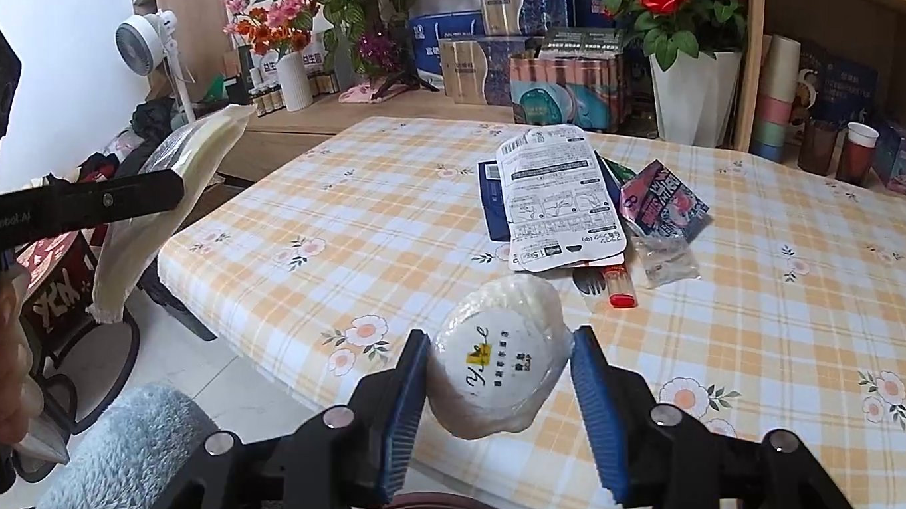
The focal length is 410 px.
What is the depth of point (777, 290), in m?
0.336
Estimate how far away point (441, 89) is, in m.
1.124
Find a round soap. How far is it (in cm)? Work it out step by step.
Pixel: (502, 348)
Endpoints: (444, 323), (551, 390)
Apparent size = √((551 − 444)² + (390 − 323)²) = 126 px
True size ≈ 3.7 cm
Distance = focal length × true size / apparent size = 410 × 3.7 / 126 = 12.0 cm
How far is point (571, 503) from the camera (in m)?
0.217
